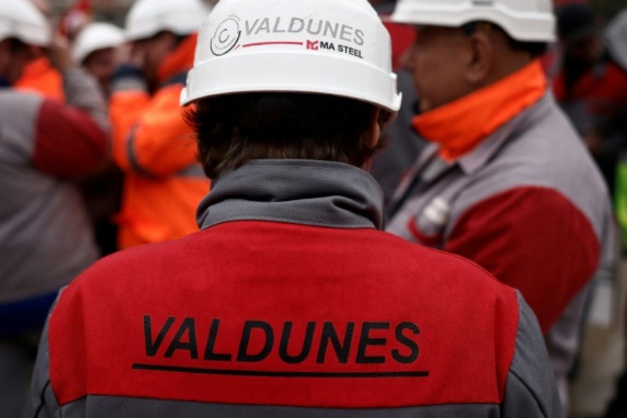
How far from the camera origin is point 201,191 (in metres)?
3.15

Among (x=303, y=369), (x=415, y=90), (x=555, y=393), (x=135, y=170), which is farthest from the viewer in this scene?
(x=135, y=170)

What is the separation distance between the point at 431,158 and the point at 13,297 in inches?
77.2

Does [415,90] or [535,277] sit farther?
[415,90]

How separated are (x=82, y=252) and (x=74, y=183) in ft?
1.16

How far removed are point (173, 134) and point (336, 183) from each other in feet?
6.28

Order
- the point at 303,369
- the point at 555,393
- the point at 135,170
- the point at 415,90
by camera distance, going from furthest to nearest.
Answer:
the point at 135,170, the point at 415,90, the point at 555,393, the point at 303,369

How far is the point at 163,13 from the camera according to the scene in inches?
145

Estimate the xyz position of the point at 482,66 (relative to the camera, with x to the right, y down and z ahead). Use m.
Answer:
(0.53, -0.45, 2.13)

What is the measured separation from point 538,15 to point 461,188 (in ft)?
1.99

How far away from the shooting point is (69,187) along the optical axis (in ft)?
10.6

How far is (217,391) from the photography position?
3.47 feet

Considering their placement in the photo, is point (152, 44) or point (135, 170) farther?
point (152, 44)

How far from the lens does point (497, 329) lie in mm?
1144

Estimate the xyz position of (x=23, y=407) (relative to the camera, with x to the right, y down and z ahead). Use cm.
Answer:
(-135, 92, 312)

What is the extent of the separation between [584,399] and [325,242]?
157 inches

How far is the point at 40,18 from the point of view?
3296mm

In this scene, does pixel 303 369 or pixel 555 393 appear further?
pixel 555 393

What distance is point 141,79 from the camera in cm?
385

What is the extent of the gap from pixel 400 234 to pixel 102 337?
4.10 feet

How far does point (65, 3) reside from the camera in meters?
59.0

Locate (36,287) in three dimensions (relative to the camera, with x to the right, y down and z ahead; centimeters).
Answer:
(-126, 36, 304)

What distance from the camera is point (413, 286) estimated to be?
1.11 metres
